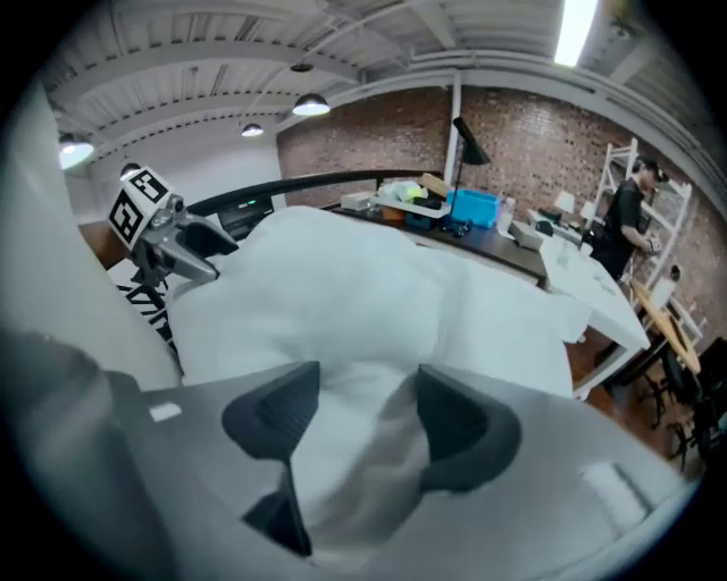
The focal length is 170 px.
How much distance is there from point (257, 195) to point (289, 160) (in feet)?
17.845

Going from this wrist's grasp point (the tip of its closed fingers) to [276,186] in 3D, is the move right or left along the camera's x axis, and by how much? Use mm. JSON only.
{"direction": "left", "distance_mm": 476}

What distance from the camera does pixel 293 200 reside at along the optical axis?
5346mm

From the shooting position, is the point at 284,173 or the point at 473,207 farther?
the point at 284,173

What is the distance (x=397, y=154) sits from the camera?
2590 millimetres

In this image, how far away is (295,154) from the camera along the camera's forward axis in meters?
4.204

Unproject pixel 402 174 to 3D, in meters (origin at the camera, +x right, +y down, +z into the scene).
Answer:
(0.397, -1.160, 1.631)

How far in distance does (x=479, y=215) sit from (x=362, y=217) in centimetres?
66.7

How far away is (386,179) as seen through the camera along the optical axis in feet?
9.796

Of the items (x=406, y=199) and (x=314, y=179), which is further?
(x=314, y=179)

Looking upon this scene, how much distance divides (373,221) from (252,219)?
6073 mm

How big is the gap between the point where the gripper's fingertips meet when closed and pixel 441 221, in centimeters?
88.6

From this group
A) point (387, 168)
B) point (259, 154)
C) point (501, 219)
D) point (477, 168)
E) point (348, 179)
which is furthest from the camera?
point (259, 154)

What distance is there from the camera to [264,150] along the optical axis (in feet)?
13.818

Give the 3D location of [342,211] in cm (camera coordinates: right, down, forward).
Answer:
(-14.7, -45.4, 104.3)

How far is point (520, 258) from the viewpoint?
0.563m

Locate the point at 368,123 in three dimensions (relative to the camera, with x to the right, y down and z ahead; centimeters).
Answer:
(5.8, -302.1, 253.9)

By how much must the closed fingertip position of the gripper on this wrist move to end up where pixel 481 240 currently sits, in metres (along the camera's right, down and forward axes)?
(0.535, -0.247, 0.578)

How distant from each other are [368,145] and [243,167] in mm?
4098

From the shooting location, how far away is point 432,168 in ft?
7.715

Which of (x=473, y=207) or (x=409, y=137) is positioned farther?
(x=409, y=137)

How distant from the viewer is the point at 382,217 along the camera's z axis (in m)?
0.926

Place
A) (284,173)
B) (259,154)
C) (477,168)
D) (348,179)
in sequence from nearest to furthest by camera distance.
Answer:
(348,179) < (477,168) < (259,154) < (284,173)

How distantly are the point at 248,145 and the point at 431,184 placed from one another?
19.715ft

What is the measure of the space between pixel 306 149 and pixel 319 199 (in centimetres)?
147.7

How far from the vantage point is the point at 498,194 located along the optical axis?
1906 millimetres
